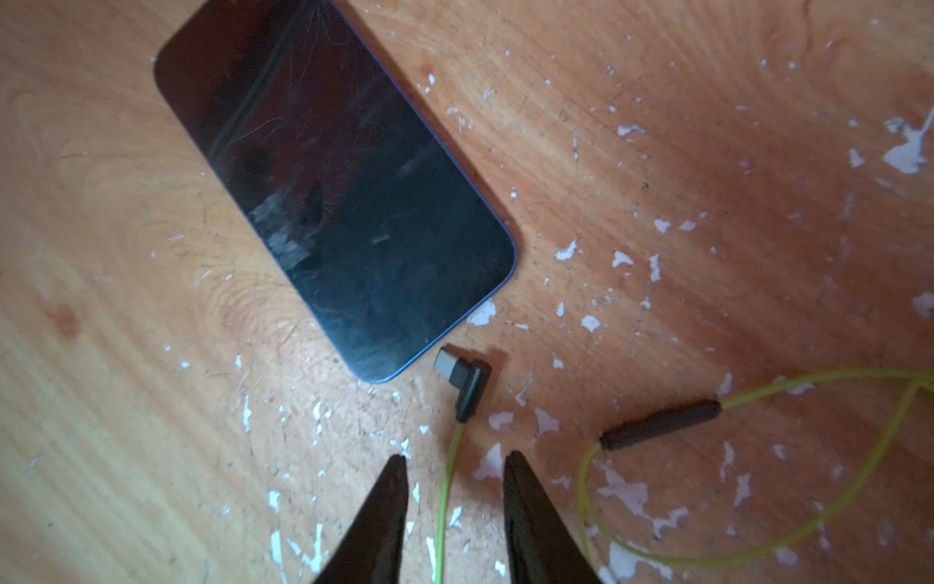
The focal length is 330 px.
gripper tip distance to the phone @ <384, 236> = 76 mm
gripper tip distance to the plug @ <468, 374> = 29 mm
